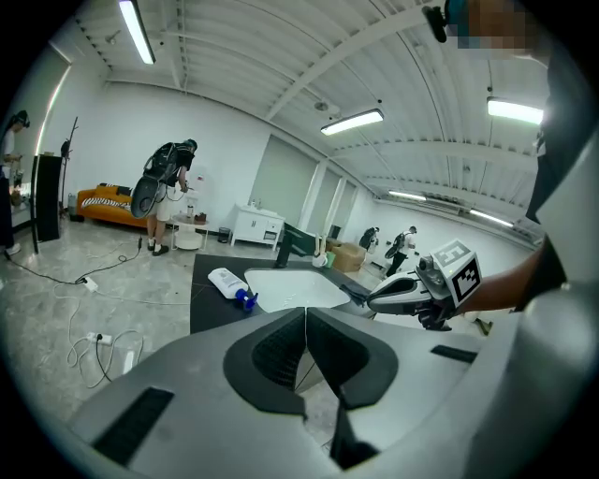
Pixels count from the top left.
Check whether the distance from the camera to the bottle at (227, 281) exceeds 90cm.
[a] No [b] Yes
[a]
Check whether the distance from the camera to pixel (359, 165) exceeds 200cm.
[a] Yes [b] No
[a]
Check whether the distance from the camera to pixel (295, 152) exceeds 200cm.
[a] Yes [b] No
[a]
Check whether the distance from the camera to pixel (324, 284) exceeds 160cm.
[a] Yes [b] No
[b]
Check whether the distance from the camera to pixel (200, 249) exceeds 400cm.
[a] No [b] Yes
[a]
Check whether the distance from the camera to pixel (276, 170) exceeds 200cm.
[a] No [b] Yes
[b]
